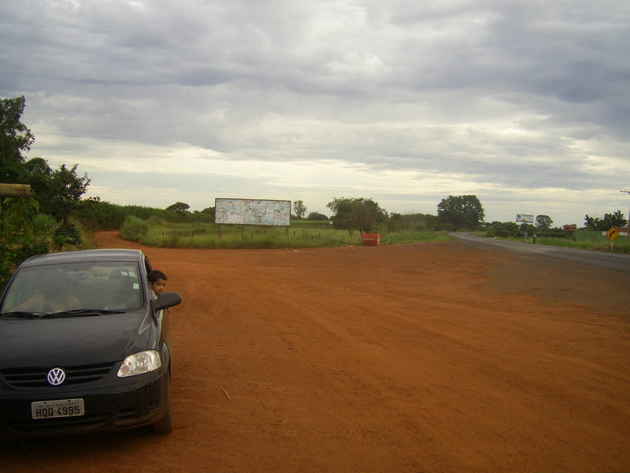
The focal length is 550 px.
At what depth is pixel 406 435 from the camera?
4.70 meters

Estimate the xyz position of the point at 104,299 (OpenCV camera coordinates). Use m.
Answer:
(-2.11, 0.64, 5.48)

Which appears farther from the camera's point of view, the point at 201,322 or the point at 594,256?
the point at 594,256

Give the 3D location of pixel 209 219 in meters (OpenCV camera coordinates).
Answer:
(-12.68, -2.04, 65.88)

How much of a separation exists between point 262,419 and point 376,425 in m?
1.04

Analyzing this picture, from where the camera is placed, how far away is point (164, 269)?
62.7ft

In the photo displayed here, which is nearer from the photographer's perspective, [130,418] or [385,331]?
[130,418]

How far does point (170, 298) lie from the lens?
5.52 m

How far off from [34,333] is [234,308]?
6.81 m

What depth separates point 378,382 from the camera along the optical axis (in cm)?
620

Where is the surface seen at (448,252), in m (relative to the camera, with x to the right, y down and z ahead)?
(7.94, 0.96, 32.50)

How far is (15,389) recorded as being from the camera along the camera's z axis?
411cm

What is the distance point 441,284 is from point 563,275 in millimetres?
5207

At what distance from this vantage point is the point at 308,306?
11672mm

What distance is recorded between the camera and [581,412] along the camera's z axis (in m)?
5.32

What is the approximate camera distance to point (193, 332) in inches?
356

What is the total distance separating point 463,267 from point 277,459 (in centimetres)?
1916

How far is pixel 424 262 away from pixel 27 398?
72.7 ft

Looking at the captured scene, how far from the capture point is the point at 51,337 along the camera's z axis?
454cm

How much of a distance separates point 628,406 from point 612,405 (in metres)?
0.15

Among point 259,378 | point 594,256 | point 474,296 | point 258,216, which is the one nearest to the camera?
point 259,378

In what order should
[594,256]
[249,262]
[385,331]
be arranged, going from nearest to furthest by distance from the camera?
1. [385,331]
2. [249,262]
3. [594,256]

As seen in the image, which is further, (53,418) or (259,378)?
(259,378)
